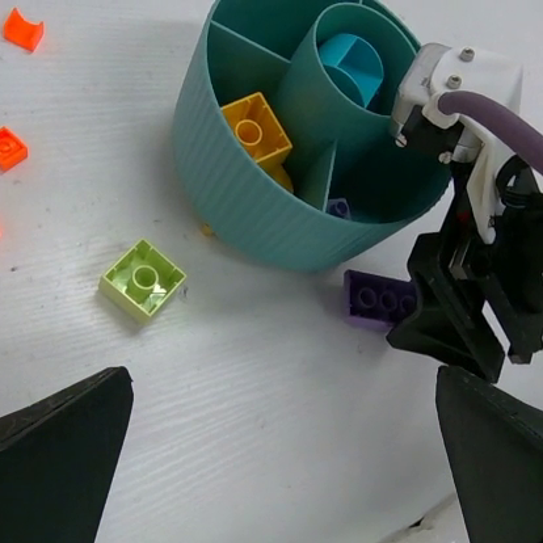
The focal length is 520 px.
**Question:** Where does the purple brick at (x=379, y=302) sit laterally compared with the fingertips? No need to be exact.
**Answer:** 0.06 meters right

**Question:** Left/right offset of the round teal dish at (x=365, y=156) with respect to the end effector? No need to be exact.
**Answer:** 0.04 meters right

